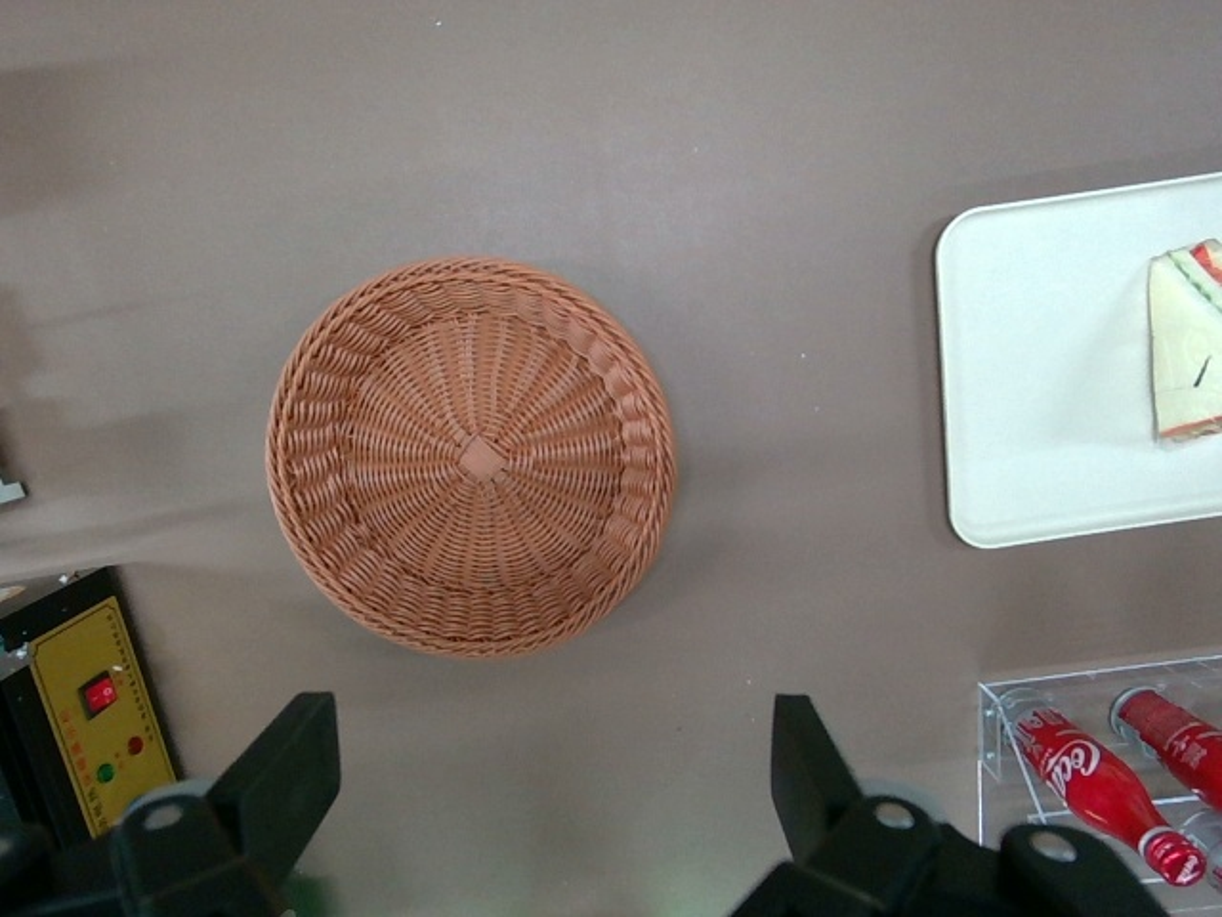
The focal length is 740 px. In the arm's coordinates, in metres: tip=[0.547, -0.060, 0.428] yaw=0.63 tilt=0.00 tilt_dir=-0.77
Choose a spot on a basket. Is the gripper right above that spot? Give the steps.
Basket: pixel (472, 453)
Spot straight below the gripper: (597, 446)
Offset right in the picture ≈ -0.095 m
Offset up in the picture ≈ -0.005 m
Picture right, in the arm's axes = (cos(yaw), sin(yaw)) = (cos(0.63), sin(0.63)) = (0.808, 0.589)
Picture up, in the arm's axes = (-sin(yaw), cos(yaw)) = (-0.589, 0.808)
Move = offset right × picture right + offset up × picture up = -0.095 × (0.808, 0.589) + (-0.005) × (-0.589, 0.808) = (-0.074, -0.060) m
Target = tip + move = (0.547, -0.060) + (-0.074, -0.060) = (0.473, -0.120) m
Distance to move = √((-0.074)² + (-0.060)²) = 0.095 m
Lined up (within 0.02 m)? 0.095 ≥ 0.02, so no
